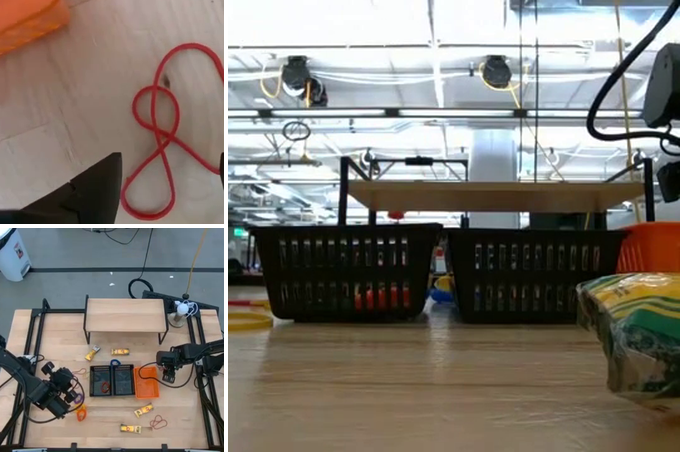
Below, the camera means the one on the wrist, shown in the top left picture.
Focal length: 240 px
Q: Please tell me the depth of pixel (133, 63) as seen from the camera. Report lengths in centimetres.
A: Approx. 11.1 centimetres
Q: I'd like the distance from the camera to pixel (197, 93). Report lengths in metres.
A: Approx. 0.109 metres
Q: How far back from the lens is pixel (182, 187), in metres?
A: Approx. 0.118 metres
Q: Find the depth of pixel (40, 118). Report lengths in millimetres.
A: Approx. 122 millimetres
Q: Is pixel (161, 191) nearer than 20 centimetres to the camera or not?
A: Yes
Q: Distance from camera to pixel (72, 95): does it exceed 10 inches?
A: No
